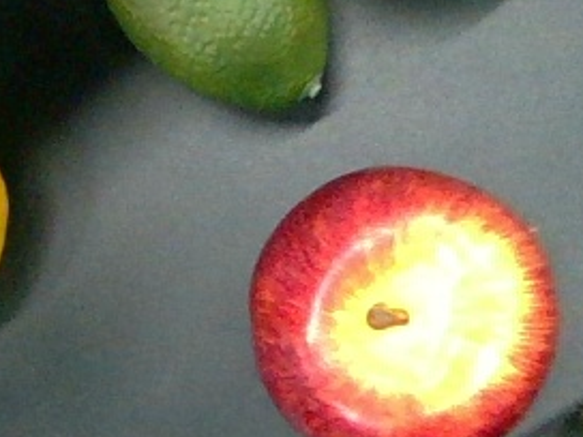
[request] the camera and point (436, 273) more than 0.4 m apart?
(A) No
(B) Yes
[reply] A
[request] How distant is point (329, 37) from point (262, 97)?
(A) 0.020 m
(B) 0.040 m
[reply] B
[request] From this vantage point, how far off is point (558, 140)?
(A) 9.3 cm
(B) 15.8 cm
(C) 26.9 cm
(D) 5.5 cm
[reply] C
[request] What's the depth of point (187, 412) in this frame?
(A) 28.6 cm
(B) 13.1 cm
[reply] A
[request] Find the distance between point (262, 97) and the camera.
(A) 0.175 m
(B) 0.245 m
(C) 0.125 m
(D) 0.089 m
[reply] B
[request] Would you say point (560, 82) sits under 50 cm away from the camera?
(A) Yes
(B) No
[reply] A
